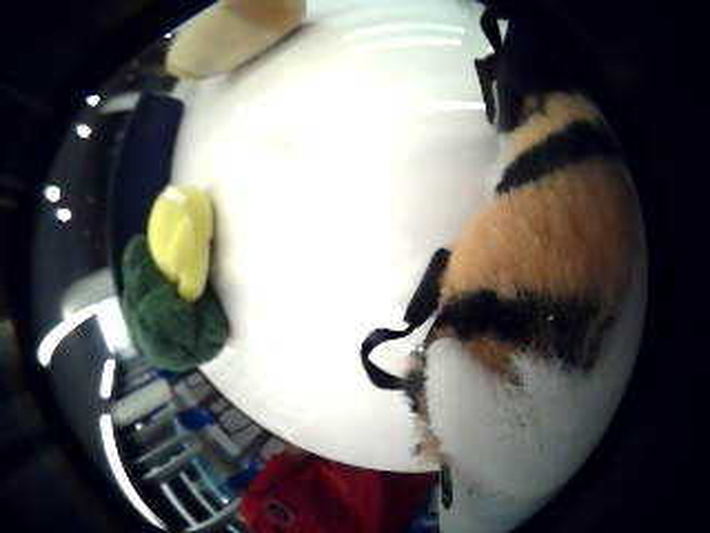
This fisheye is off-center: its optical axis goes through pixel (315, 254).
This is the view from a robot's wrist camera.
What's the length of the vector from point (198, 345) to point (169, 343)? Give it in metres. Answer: 0.023m.
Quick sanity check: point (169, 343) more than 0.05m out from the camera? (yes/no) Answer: Yes.
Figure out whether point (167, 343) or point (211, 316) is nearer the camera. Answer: Point (167, 343).
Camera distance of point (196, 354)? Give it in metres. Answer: 0.102m.
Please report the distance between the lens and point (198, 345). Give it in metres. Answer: 0.103m.
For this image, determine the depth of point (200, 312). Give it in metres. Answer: 0.108m.
